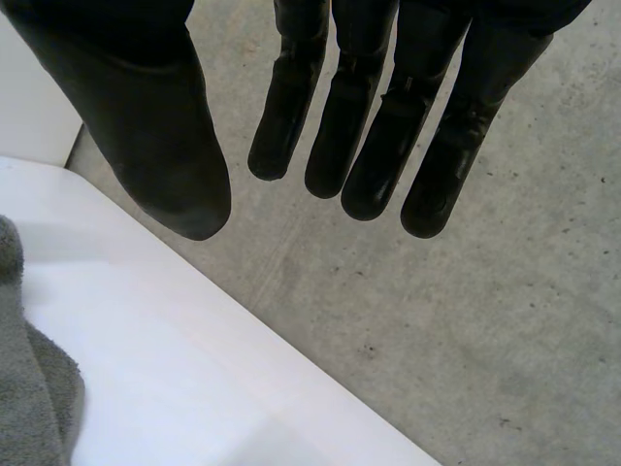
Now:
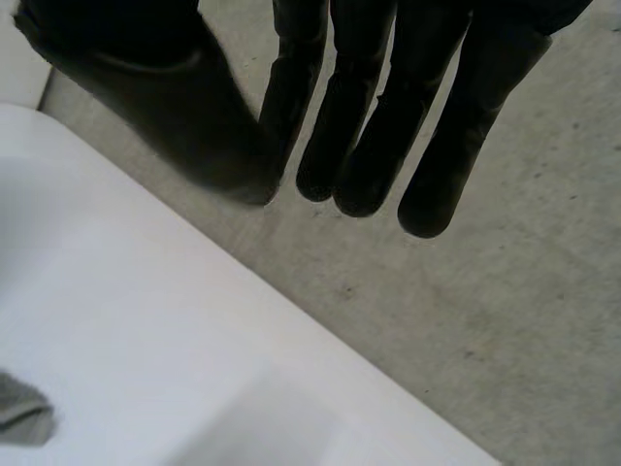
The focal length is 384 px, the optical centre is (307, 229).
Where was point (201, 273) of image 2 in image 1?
[219, 332]
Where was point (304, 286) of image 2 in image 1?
[324, 345]
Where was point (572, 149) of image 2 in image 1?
[601, 203]
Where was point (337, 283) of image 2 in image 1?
[359, 342]
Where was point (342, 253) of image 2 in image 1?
[363, 311]
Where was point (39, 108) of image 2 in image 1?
[66, 165]
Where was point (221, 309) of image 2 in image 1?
[240, 372]
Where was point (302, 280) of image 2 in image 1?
[322, 338]
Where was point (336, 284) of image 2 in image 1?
[358, 343]
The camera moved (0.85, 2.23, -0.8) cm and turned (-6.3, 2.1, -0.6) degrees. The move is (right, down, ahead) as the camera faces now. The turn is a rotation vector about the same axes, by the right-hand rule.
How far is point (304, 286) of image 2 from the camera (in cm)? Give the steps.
Same point in image 1: (324, 345)
Lens distortion: small
Without the rotation = (324, 345) rotated by (6.3, -2.1, 0.6) degrees = (309, 300)
Parallax in y = 300 - 286 = 14 px
Pixels from centre = 300 - 229 = 71 px
Depth = (focal length * move down - pixels from centre * move ahead) / parallax = (384 * 2.23 - 71 * (-0.8)) / 14 = (856.32 - (-56.8)) / 14 = 913.12 / 14 = 65.2 cm
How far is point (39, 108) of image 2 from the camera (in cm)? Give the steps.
Same point in image 1: (66, 165)
Lens distortion: small
Without the rotation = (66, 165) rotated by (6.3, -2.1, 0.6) degrees = (40, 116)
Parallax in y = 116 - 108 = 8 px, too small to triangulate
Depth ≈ 83.4 cm
